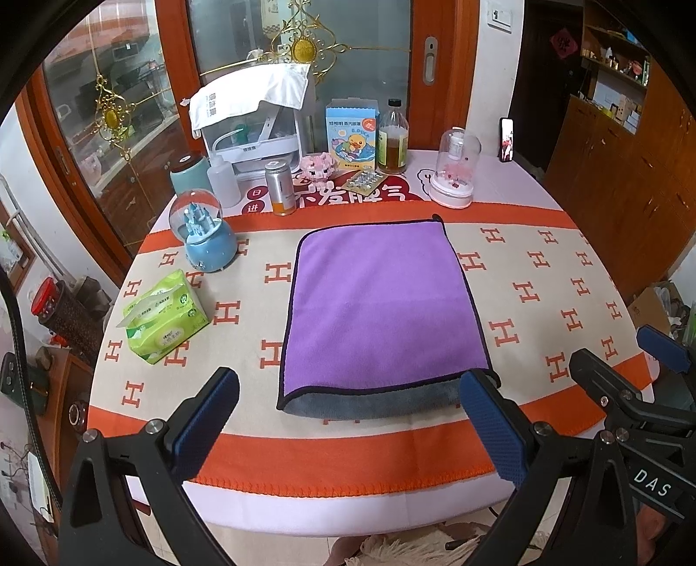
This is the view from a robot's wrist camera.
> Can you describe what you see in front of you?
A cloth-covered table with a purple towel laid out in the middle and various household items around it, including a snow globe, a tissue pack, a can and a bottle.
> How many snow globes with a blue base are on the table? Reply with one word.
One
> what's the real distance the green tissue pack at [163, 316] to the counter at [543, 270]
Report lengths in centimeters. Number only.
69
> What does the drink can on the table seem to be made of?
It seems to be made of metal.
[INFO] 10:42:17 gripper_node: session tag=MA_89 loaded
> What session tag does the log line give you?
The tag is MA_89.
